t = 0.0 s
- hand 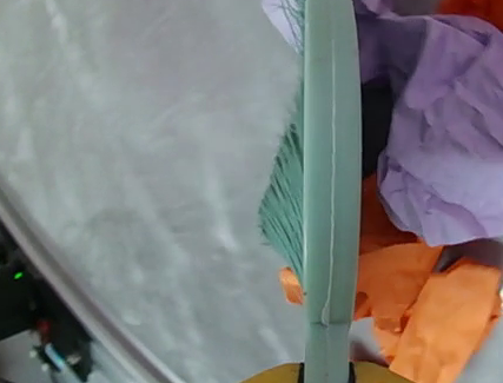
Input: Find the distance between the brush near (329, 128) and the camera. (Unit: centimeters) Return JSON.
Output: {"value_cm": 7.8}
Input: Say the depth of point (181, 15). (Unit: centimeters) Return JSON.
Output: {"value_cm": 22.1}
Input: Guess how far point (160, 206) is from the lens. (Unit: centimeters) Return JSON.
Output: {"value_cm": 26.5}
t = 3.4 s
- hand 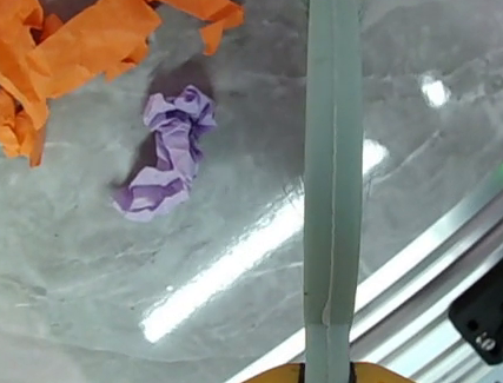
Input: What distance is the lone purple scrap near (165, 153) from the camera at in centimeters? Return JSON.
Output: {"value_cm": 23.1}
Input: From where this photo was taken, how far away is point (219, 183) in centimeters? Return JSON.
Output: {"value_cm": 24.0}
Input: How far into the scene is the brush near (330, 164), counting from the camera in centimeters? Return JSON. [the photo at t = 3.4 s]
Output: {"value_cm": 8.2}
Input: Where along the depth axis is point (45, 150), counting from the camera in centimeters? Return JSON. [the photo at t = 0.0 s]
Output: {"value_cm": 35.2}
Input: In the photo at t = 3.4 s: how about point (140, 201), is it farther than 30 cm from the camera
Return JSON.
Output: {"value": false}
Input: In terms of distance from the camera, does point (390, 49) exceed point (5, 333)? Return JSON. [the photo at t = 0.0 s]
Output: {"value": false}
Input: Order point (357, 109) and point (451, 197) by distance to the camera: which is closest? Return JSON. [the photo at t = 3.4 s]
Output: {"value": "point (357, 109)"}
